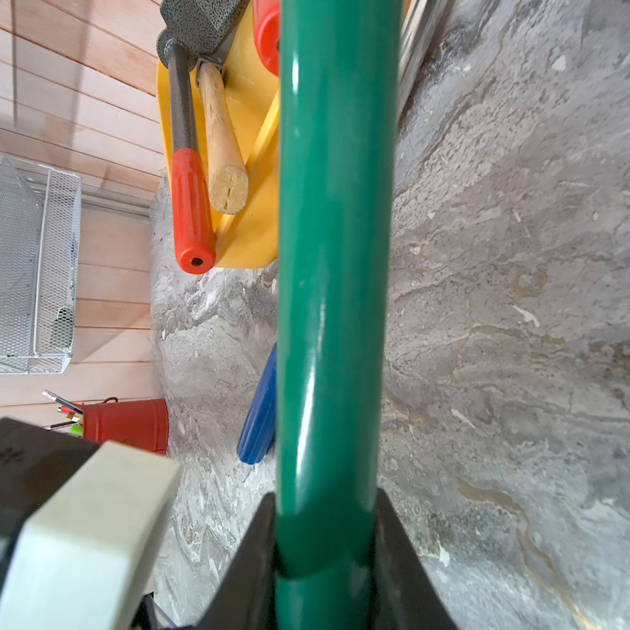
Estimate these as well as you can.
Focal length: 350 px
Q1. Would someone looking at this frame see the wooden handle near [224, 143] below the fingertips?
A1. No.

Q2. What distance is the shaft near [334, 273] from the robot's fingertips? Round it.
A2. 7 cm in a straight line.

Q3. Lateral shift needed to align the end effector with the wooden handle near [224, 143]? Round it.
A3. 7 cm to the left, more or less.

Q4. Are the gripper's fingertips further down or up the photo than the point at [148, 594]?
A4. In the photo, the gripper's fingertips appear further up.

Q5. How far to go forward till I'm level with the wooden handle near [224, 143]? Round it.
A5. Around 18 cm forward.

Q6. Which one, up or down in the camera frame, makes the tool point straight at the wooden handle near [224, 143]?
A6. Up from the camera's view.

